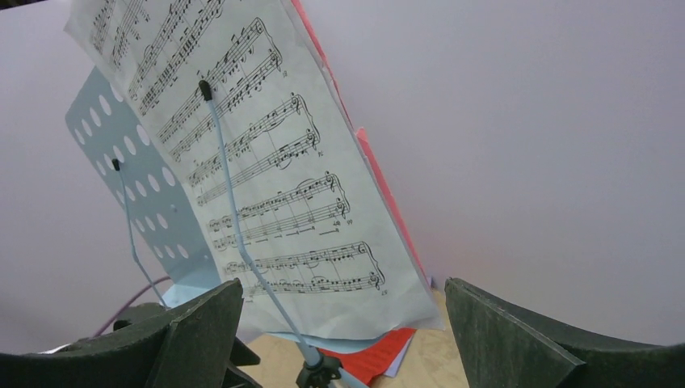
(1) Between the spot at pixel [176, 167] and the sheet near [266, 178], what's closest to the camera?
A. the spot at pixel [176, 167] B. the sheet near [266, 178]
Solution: B. the sheet near [266, 178]
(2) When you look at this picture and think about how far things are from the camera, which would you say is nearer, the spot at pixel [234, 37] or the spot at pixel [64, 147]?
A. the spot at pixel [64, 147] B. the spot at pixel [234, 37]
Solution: B. the spot at pixel [234, 37]
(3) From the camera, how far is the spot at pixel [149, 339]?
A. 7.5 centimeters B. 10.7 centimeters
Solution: A. 7.5 centimeters
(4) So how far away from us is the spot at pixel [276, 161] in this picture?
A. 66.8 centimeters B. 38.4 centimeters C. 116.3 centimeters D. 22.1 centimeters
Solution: D. 22.1 centimeters
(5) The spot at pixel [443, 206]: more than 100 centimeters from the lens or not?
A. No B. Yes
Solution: A. No
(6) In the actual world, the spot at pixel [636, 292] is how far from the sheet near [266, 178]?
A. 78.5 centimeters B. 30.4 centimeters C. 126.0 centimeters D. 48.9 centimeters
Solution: D. 48.9 centimeters
